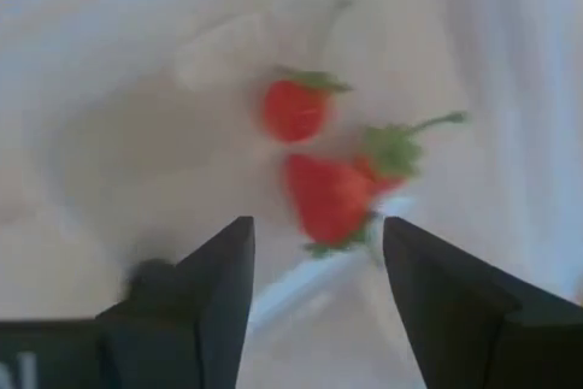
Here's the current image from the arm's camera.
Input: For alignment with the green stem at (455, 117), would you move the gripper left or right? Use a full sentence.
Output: Measured against the claw, the green stem at (455, 117) lies right.
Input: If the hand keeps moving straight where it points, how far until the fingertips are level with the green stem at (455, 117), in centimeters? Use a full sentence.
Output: The axial distance from the jaws to the green stem at (455, 117) is 8.8 centimeters.
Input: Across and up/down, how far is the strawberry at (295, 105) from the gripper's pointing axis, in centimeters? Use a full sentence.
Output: Aligning the claw with the strawberry at (295, 105) in the gripper's frame takes 0.9 centimeters to the left and 2.8 centimeters up.
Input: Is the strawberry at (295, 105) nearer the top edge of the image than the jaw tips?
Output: Yes.
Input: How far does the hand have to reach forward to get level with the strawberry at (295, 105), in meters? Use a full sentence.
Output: Depth-wise, along the approach, the strawberry at (295, 105) lies in front of the fingers by 0.047 meters.
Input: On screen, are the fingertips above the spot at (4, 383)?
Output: Yes.
